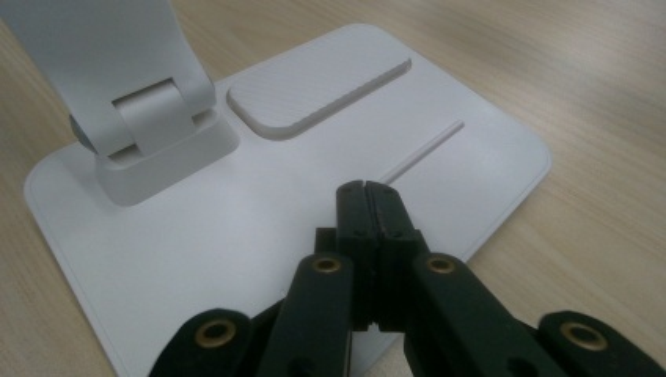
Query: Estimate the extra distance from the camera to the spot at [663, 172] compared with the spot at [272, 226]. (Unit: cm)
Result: ~4.8 cm.
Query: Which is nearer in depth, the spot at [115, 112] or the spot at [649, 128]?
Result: The spot at [115, 112].
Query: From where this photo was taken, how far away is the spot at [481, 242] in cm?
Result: ~11.7 cm.
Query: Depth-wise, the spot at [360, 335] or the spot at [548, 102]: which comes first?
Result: The spot at [360, 335].
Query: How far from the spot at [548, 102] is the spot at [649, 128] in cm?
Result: ~5.1 cm.
